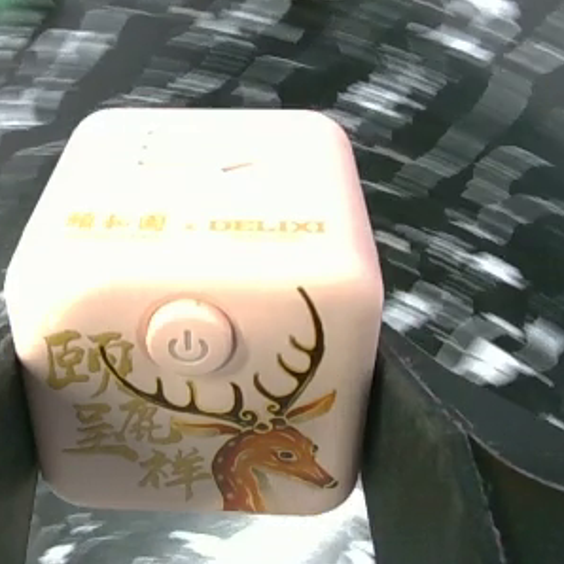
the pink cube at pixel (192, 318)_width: 5 cm.
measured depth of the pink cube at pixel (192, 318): 11 cm.
